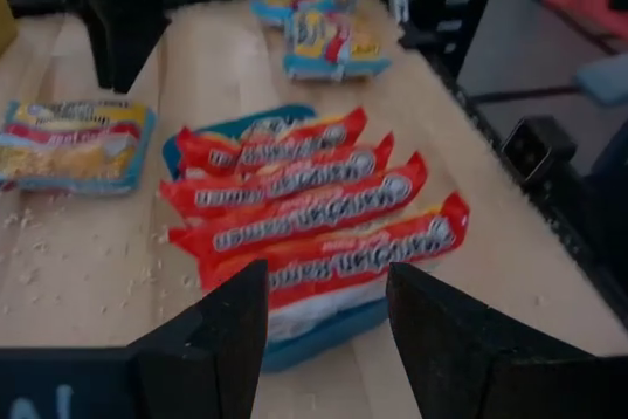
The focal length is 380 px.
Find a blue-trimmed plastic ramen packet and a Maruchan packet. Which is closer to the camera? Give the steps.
Blue-trimmed plastic ramen packet: at (68, 146), depth ≈ 33.9 cm
Maruchan packet: at (204, 198), depth ≈ 21.1 cm
Compare the depths: 21.1 < 33.9
Closer: Maruchan packet
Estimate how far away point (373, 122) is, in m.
0.423
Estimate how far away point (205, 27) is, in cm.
54.9
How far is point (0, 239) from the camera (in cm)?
31.7
